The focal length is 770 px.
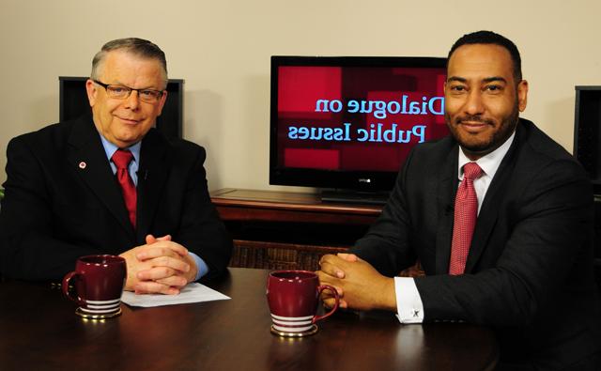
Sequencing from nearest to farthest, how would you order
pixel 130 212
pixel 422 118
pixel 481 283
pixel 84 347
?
pixel 84 347
pixel 481 283
pixel 130 212
pixel 422 118

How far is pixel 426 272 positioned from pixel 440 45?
6.73ft

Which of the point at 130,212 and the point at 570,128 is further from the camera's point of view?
the point at 570,128

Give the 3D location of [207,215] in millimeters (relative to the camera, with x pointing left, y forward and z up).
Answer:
(280, 2316, -90)

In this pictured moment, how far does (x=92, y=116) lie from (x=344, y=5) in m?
1.97

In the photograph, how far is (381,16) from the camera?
3.92 metres

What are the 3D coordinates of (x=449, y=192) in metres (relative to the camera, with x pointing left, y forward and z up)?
(-0.39, 2.00, -0.02)

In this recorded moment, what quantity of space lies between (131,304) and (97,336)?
24 cm

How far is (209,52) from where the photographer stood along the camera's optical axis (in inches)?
163

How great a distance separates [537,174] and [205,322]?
2.89 ft

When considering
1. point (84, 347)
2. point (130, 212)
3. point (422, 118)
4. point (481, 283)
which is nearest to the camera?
point (84, 347)

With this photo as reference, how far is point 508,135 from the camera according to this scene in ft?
6.55

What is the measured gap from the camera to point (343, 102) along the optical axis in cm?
374

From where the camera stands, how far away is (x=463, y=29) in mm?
3824

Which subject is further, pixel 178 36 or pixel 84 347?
pixel 178 36

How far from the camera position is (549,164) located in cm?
186

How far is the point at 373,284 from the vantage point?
5.37 feet

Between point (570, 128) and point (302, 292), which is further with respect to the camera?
point (570, 128)

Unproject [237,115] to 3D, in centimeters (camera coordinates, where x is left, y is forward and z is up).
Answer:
(34, 414, 38)

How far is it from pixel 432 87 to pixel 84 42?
198 centimetres

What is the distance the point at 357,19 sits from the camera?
395 cm

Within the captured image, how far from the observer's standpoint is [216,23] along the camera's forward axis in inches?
162

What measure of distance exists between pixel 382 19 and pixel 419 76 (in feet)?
1.49
